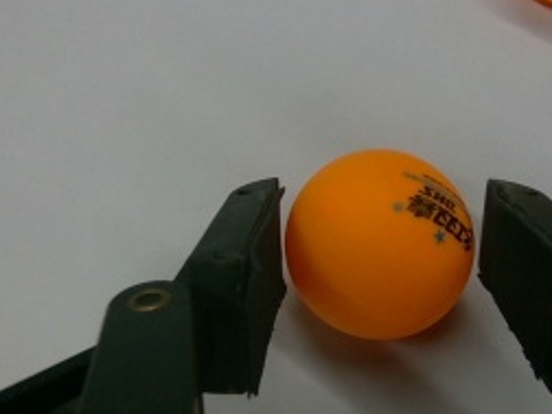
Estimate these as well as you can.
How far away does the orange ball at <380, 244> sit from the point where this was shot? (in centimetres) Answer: 8
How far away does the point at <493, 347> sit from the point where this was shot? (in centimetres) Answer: 11
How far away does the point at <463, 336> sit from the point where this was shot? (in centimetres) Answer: 11
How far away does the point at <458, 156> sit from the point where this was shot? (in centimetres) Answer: 13
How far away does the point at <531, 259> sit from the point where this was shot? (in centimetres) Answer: 7
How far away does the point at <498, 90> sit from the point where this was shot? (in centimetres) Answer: 14
